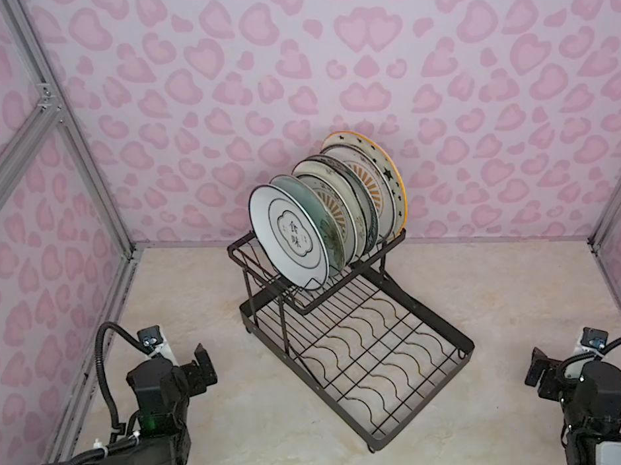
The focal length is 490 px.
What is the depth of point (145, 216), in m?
1.204
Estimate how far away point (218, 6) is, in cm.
85.6
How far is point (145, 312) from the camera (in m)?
1.113
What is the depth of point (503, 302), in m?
1.120
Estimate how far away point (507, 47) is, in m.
0.912
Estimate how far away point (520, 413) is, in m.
0.945
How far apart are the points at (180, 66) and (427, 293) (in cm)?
69.3
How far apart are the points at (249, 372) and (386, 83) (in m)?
0.634
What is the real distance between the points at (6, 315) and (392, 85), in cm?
81.9
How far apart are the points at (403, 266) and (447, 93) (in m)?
0.399
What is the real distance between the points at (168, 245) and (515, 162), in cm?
85.2
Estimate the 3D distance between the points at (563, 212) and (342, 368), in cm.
67.8
